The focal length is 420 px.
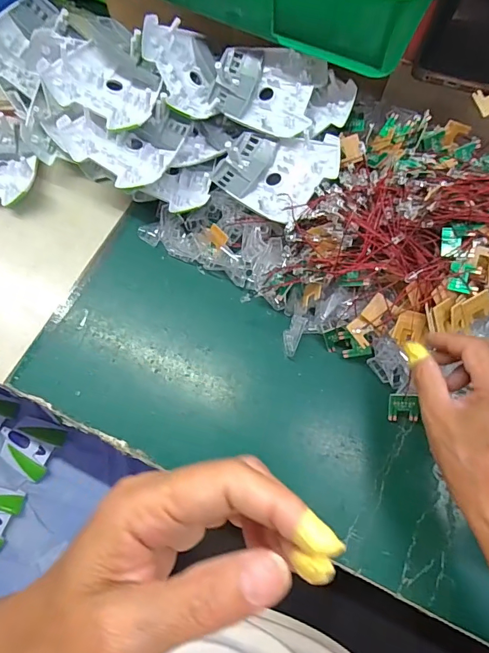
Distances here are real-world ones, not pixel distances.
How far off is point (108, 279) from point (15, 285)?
91 millimetres

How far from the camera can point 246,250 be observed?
1.310ft

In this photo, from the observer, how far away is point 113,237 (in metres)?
0.435

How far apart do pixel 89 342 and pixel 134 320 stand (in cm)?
4.7

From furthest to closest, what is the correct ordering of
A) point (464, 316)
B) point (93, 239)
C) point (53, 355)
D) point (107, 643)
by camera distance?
point (93, 239) > point (53, 355) > point (464, 316) > point (107, 643)

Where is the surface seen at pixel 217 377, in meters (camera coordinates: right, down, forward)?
(-0.025, 0.048, 0.388)

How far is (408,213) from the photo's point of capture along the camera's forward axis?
0.339m

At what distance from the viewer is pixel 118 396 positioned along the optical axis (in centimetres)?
38.2

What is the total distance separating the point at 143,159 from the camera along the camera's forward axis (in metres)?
0.399

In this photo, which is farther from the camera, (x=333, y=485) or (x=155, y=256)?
(x=155, y=256)

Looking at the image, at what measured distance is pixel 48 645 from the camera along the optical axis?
14.0 cm

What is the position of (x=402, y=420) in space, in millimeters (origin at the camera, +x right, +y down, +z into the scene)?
(140, 83, 371)

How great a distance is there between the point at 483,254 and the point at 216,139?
0.286m

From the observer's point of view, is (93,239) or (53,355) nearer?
(53,355)

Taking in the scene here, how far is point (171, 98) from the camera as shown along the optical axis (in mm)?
411

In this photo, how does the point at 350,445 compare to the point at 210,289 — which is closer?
the point at 350,445

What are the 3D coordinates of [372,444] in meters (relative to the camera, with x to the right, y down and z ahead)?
(0.113, 0.104, 0.368)

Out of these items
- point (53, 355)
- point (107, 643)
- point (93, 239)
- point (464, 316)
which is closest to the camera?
point (107, 643)

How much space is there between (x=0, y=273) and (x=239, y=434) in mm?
290

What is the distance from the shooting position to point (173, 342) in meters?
0.400

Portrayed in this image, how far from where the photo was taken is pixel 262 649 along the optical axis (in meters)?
0.385

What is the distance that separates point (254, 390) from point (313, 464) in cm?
8.2

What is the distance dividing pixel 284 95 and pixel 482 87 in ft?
0.593
